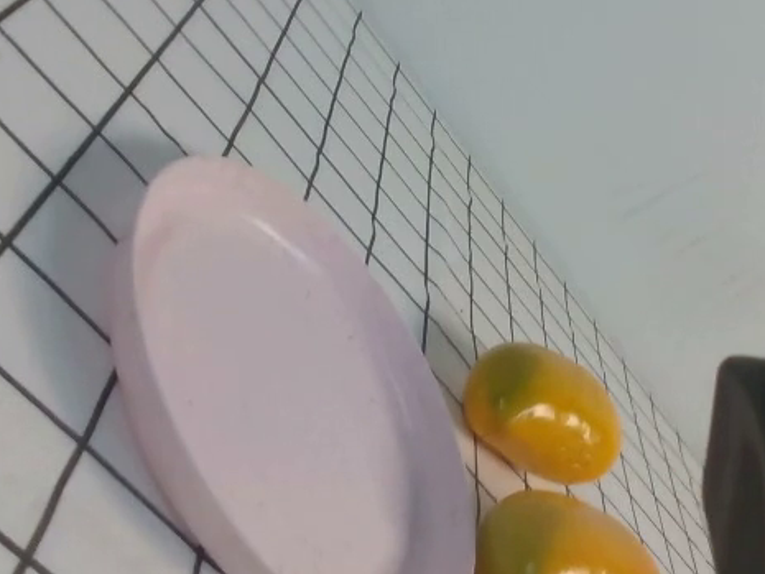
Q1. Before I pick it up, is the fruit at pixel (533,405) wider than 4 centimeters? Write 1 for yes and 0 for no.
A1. 1

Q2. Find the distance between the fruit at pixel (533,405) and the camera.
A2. 46.2 centimeters

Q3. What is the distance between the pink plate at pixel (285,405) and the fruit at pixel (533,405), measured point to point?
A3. 15.3 centimeters

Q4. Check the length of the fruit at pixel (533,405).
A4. 8.4 centimeters

